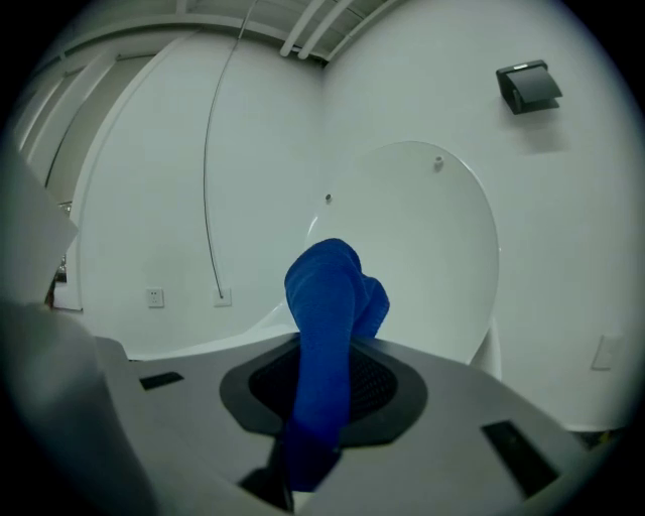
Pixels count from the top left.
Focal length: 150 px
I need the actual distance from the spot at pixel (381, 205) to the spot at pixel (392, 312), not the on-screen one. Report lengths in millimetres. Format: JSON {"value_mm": 185}
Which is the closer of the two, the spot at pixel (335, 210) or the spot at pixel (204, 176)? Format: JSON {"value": "spot at pixel (335, 210)"}
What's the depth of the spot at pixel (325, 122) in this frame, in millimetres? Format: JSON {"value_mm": 950}
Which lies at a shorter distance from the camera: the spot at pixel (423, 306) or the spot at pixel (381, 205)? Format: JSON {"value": "spot at pixel (423, 306)"}
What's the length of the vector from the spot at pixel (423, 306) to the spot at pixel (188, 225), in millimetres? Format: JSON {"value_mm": 906}
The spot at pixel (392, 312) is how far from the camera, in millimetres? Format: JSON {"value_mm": 207}
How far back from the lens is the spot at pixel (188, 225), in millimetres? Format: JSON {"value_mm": 576}
